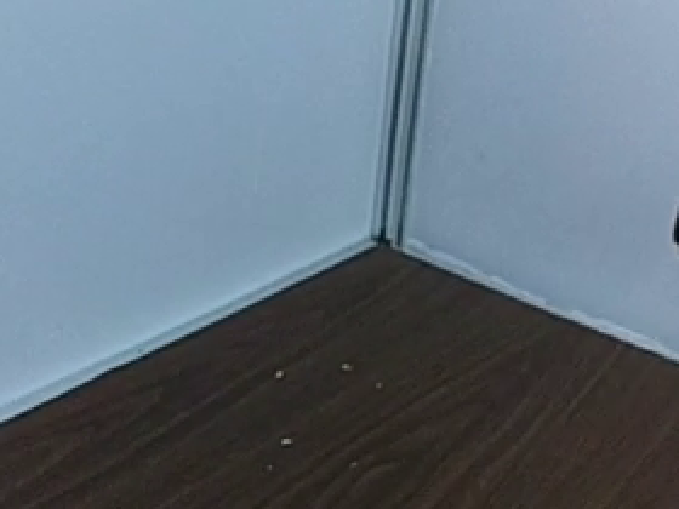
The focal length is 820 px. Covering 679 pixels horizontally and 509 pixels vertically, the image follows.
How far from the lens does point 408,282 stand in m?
0.840

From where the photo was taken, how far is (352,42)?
2.679 feet

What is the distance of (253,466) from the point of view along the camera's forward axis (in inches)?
22.47

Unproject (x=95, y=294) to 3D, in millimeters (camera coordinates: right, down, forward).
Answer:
(-204, 35, 666)

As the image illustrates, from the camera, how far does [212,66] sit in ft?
2.243

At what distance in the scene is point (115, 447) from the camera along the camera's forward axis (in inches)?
22.62

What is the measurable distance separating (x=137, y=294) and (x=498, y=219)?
1.315 ft

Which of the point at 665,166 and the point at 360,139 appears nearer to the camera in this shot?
the point at 665,166

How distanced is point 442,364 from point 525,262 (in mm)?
222

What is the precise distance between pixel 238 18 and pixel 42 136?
0.690 ft

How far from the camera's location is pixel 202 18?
655 mm

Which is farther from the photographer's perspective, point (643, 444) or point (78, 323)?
point (78, 323)

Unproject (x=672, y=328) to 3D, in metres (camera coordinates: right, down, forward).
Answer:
(0.335, 0.079, 0.776)

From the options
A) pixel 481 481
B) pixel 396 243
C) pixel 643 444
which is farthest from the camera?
pixel 396 243

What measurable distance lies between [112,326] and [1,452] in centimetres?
16.7

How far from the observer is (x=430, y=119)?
2.957 feet

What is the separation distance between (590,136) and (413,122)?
21.4 cm

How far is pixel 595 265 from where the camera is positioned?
816 millimetres

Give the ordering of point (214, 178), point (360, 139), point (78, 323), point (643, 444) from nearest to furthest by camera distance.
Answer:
1. point (643, 444)
2. point (78, 323)
3. point (214, 178)
4. point (360, 139)

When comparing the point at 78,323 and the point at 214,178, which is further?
the point at 214,178

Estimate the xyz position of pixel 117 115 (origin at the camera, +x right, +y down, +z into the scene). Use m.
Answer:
(-0.176, -0.107, 0.622)

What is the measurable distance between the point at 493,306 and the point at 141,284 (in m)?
0.342

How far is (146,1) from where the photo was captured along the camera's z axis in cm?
60.6
